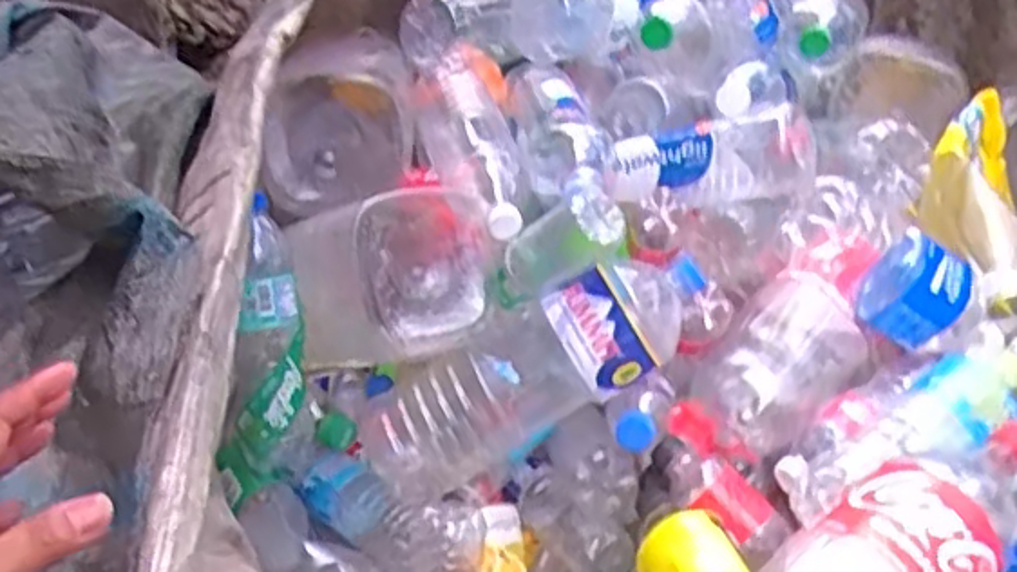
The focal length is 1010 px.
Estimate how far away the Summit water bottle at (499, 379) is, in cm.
87.8
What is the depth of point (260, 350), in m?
0.824
